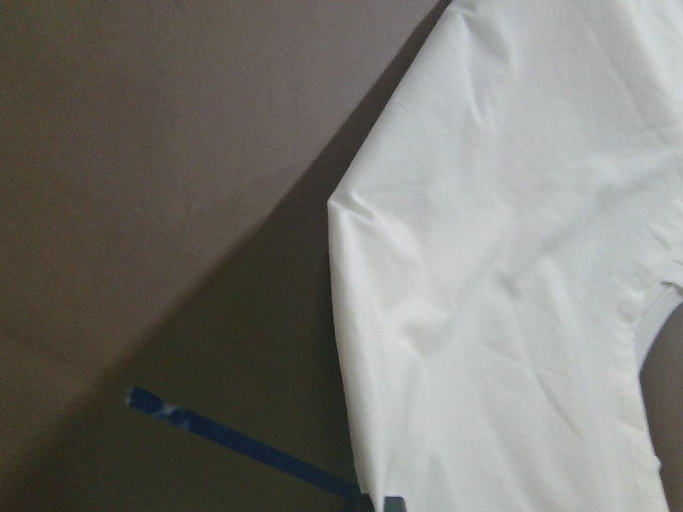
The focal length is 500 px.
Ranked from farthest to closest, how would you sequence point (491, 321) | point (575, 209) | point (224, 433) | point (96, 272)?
point (575, 209) > point (491, 321) > point (224, 433) > point (96, 272)

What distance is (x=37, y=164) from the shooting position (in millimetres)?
202

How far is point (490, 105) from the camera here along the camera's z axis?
0.961 ft

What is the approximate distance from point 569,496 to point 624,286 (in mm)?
156

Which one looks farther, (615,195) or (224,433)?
(615,195)

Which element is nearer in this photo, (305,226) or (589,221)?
(305,226)

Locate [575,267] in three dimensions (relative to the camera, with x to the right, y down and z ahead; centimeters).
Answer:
(15.9, 0.6, 33.8)

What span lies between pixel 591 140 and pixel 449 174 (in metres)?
0.13

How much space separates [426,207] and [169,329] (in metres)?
0.14

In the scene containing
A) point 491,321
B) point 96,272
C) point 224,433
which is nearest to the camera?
point 96,272

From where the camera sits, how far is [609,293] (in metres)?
0.36

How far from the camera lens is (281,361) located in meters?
0.26

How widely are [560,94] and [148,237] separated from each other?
0.876ft

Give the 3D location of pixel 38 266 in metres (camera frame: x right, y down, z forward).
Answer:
(-0.126, 0.003, 0.206)

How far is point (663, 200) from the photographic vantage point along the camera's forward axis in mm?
380

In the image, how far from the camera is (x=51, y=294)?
209 millimetres

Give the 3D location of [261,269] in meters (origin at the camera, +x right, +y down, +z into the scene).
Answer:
(-0.040, 0.005, 0.249)

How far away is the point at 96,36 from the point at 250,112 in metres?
0.07

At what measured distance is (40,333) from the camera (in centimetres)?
20.8

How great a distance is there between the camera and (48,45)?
0.20 meters

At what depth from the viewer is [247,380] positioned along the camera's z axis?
24.9cm

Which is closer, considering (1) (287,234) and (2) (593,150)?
(1) (287,234)

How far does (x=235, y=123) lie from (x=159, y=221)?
0.06m
